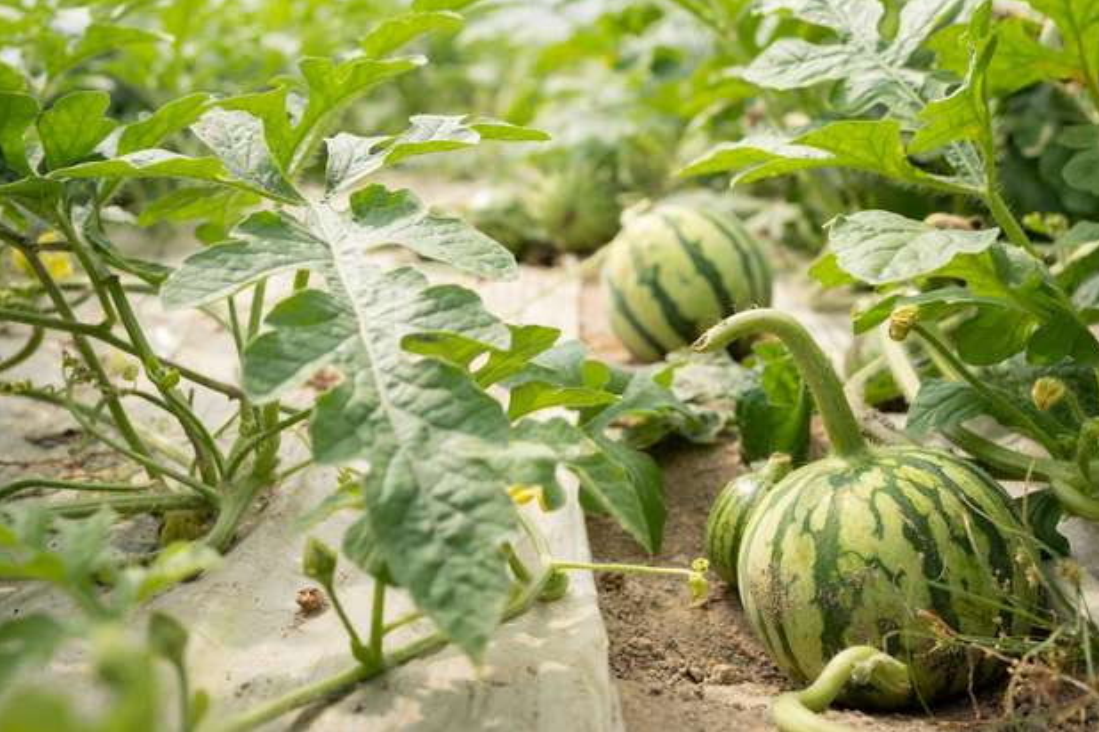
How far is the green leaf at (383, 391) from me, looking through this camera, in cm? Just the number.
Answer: 51.3
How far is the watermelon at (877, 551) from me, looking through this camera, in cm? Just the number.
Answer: 60.8
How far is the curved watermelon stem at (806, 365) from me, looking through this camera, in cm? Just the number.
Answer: 65.5
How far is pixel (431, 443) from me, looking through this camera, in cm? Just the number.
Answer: 49.9
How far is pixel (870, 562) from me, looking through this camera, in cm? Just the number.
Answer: 60.7
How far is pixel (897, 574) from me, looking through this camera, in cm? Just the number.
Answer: 60.4
